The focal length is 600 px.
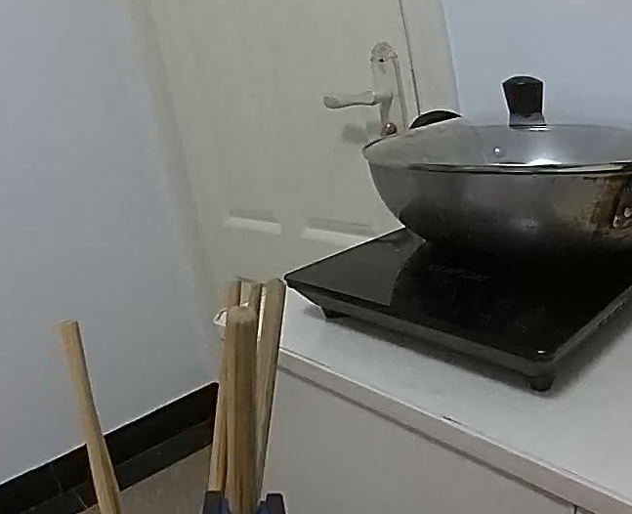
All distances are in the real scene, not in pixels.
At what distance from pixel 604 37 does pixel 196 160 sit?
1.117 meters

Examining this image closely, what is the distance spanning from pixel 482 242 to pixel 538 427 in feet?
0.569

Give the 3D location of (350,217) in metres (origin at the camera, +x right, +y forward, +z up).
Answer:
(0.066, 1.172, 0.077)

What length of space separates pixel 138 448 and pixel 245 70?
114.8 centimetres

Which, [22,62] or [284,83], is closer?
[284,83]

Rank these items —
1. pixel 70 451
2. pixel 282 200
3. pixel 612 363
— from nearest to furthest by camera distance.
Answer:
pixel 612 363, pixel 282 200, pixel 70 451

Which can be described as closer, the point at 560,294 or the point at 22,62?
the point at 560,294

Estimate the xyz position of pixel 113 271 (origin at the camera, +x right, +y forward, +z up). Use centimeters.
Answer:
(-56.2, 162.8, -3.1)

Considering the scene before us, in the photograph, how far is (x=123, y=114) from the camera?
1.587m

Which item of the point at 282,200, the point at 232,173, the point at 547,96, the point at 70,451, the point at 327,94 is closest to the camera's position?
the point at 547,96

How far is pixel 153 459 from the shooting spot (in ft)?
5.561

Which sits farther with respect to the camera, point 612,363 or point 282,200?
point 282,200

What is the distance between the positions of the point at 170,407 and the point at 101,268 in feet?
1.626

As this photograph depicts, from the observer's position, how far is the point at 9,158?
140.7cm

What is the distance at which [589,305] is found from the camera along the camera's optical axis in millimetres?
423

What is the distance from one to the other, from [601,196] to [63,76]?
1.435 meters

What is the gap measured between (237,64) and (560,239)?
3.303ft

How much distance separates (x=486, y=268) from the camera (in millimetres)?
515

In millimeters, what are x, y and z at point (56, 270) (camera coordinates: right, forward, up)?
(-693, 1523, -20)

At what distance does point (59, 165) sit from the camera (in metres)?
1.494

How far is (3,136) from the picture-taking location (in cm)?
138.9

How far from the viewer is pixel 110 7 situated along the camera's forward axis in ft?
4.979

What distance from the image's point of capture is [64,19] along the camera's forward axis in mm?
1444
